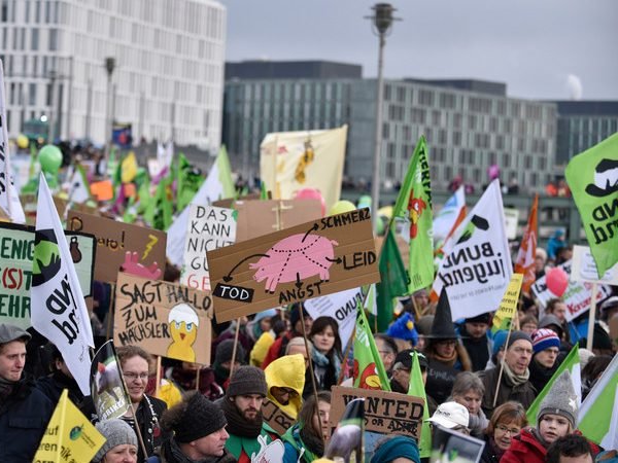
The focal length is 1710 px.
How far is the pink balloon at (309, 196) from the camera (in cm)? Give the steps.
Edges: (296, 192), (326, 211)
True span: about 36.6 cm
Span in the image = sqrt((326 - 296)^2 + (211 - 192)^2) = 36 px
Depth = focal length * true span / span in the image = 1710 * 36.6 / 36 = 1738.5 cm
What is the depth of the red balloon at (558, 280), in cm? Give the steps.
Edges: (558, 266), (558, 297)
True span: about 25.5 cm
Span in the image = 297 - 266 = 31 px
Depth = focal length * true span / span in the image = 1710 * 25.5 / 31 = 1406.6 cm
